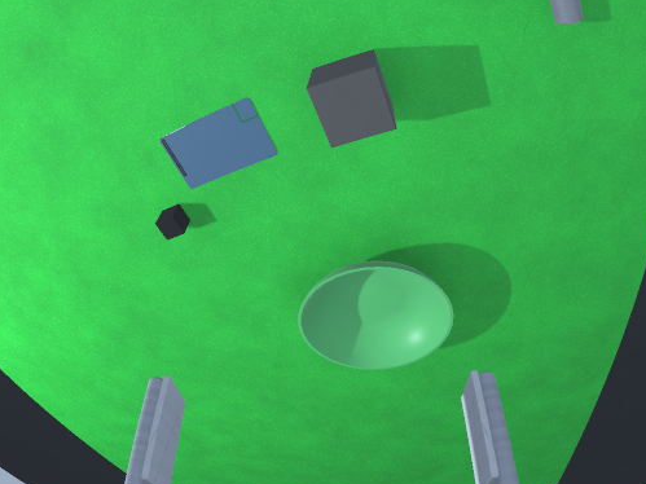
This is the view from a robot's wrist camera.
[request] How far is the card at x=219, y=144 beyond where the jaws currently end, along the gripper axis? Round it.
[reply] ~0.25m.
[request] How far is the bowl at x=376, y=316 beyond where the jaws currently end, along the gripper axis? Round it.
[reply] ~0.24m.
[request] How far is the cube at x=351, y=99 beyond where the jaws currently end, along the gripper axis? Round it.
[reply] ~0.20m.
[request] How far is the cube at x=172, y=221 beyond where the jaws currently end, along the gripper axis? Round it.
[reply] ~0.23m.
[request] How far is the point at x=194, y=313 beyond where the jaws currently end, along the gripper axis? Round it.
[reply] ~0.25m.
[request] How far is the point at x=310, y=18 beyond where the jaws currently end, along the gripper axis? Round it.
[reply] ~0.25m.
